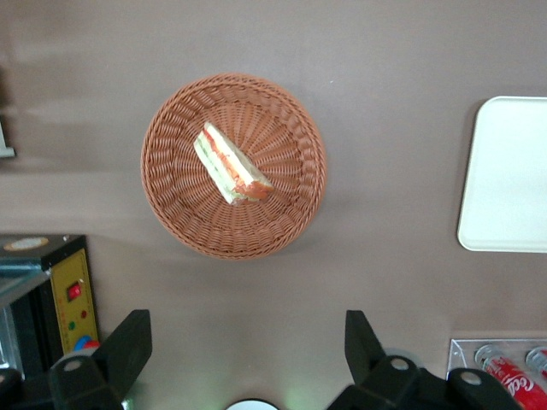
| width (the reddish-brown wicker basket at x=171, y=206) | 291 millimeters. |
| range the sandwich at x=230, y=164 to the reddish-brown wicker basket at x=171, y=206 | 155 millimeters. |
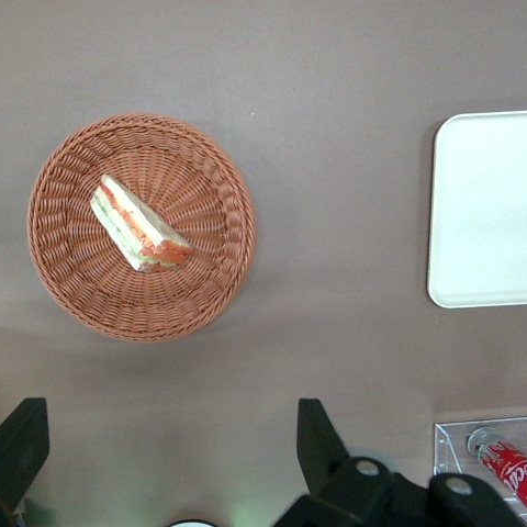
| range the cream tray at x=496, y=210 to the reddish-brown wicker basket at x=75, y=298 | 592 millimeters. |
